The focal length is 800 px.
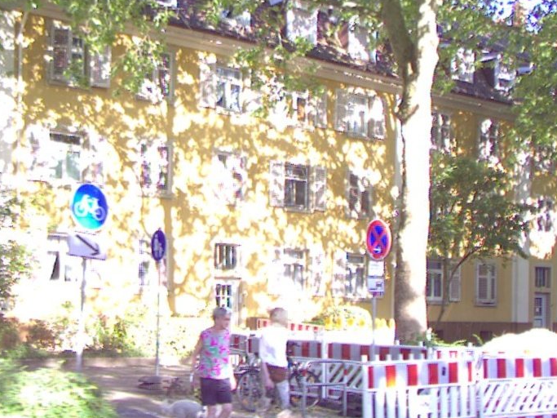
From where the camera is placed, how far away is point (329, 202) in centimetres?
3054

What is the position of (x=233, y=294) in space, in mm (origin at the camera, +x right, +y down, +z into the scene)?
(-1557, 2789, 27529)

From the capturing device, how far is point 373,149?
32.3 m

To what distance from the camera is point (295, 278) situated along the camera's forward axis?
1161 inches

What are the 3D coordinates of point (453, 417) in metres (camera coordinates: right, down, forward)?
(2.17, 2.54, 10.49)

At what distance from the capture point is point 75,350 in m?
19.6

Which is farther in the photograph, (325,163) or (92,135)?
(325,163)

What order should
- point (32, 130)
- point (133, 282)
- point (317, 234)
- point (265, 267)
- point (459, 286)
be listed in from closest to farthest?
point (32, 130) → point (133, 282) → point (265, 267) → point (317, 234) → point (459, 286)

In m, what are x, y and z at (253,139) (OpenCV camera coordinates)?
(-0.94, -2.27, 28.33)

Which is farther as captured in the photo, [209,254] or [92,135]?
[209,254]

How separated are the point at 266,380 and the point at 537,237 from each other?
3082 centimetres

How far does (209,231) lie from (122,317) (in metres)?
5.52

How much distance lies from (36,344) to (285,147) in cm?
1308

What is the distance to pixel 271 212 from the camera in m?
28.7

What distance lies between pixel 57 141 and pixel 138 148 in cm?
272

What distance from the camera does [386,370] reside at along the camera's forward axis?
983 centimetres

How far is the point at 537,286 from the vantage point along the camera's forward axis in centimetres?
3891

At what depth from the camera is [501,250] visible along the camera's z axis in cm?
3167

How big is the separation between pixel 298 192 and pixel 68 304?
11.5 m

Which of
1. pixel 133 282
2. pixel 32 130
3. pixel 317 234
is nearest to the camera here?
pixel 32 130

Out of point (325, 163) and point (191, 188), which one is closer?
point (191, 188)

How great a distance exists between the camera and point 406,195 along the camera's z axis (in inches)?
617

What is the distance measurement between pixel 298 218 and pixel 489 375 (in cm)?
1869
